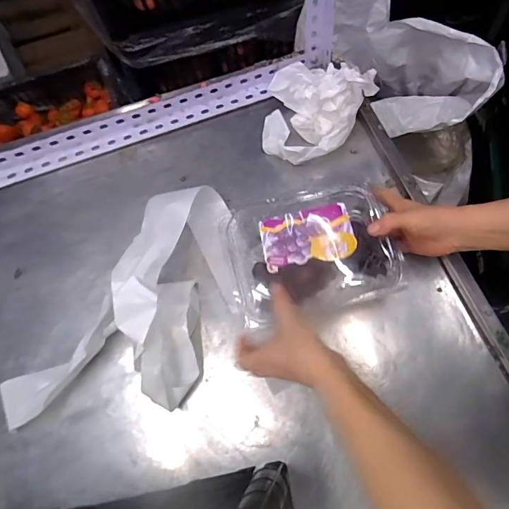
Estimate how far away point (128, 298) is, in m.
0.445
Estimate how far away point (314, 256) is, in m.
0.458
